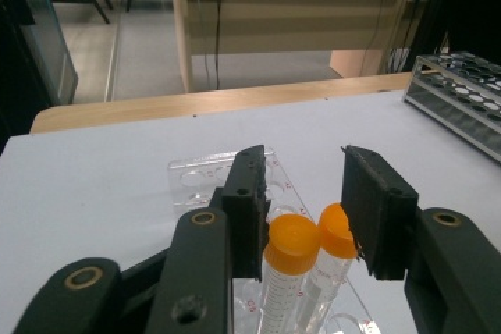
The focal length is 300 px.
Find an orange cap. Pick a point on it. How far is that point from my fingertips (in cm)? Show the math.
Where the fingertips would meet: pixel (300, 172), depth ≈ 11.2 cm
Orange cap: pixel (291, 251), depth ≈ 10.2 cm
Ahead = object depth − fingertip depth = 10.2 − 11.2 = -1.0 cm
Right of the fingertips ≈ -0.4 cm
Down from the fingertips ≈ 2.6 cm
Total distance = √(ahead² + right² + down²) = √((-1.0)² + (-0.4)² + 2.6²) = 2.8 cm
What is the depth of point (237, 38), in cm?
145.3
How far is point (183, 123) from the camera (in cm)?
37.9
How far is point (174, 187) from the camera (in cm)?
19.6
